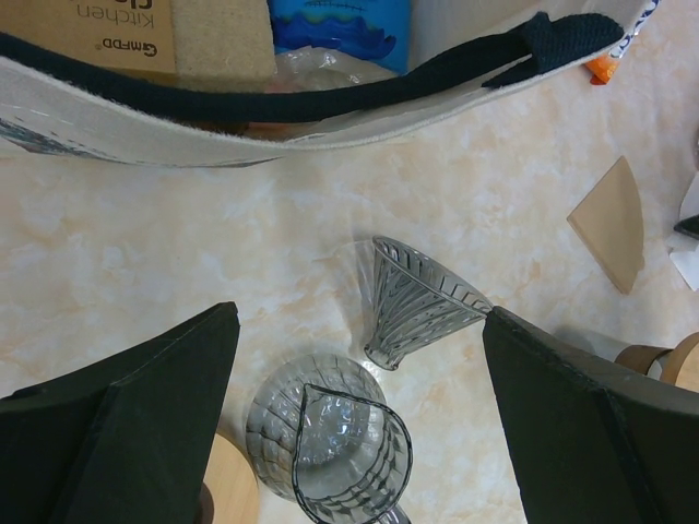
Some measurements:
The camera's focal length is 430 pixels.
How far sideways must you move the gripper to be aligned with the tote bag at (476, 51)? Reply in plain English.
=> The horizontal offset in the image from the tool tip to the tote bag at (476, 51) is 0.042 m right.
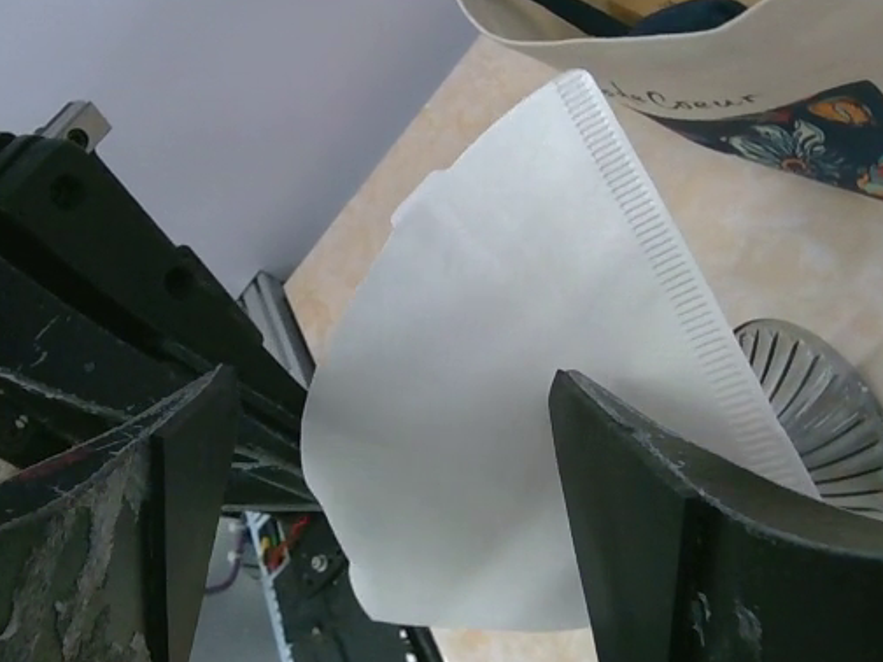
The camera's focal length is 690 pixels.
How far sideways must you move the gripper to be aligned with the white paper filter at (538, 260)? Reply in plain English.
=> The horizontal offset in the image from the tool tip to the white paper filter at (538, 260) is 0.031 m right.
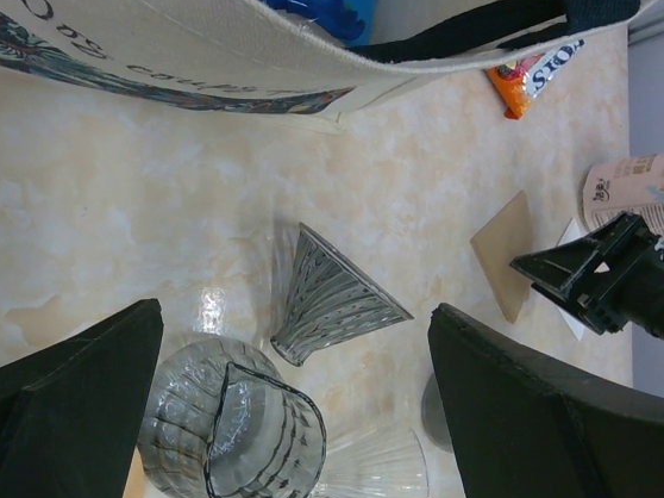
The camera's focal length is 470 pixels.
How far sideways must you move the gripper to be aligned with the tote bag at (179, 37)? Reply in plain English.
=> The horizontal offset in the image from the tool tip to the tote bag at (179, 37) is 0.031 m left.
